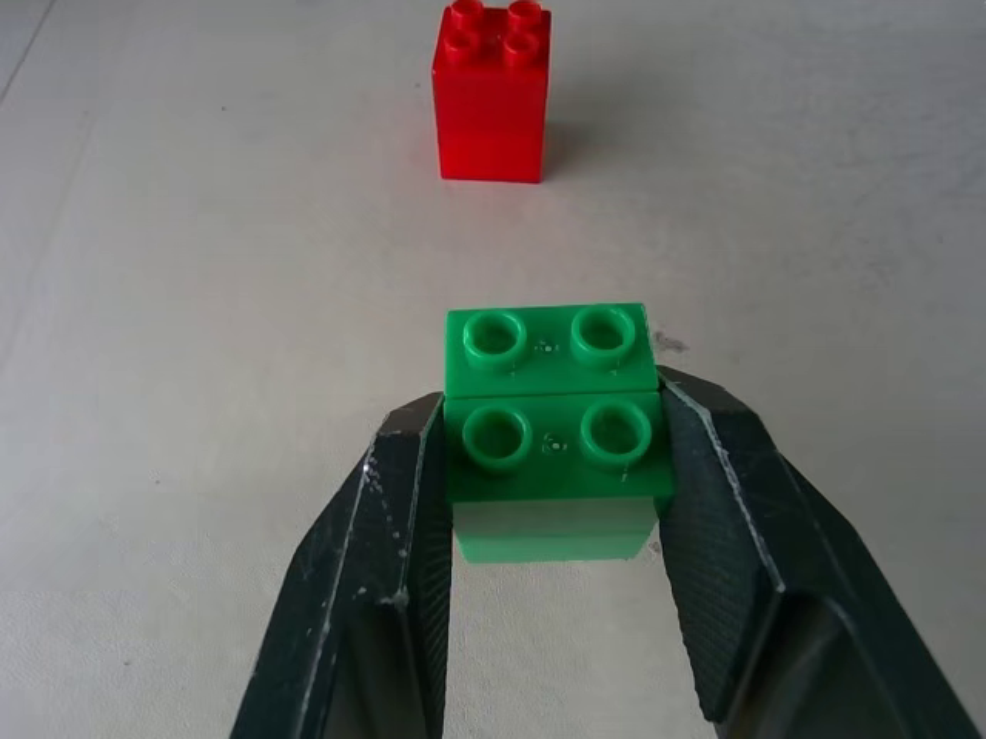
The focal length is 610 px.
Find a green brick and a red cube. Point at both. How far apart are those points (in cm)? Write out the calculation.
Green brick: at (563, 350), depth ≈ 9.5 cm
Red cube: at (490, 54), depth ≈ 15.8 cm
Difference across the image ≈ 8.1 cm
Depth difference = 15.8 - 9.5 = 6.3 cm
Straight-line distance = √(difference across the image² + depth difference²) = √(8.1² + 6.3²) = 10.3 cm
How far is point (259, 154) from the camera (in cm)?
18.5
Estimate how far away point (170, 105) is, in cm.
19.6
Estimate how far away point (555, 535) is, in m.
0.099
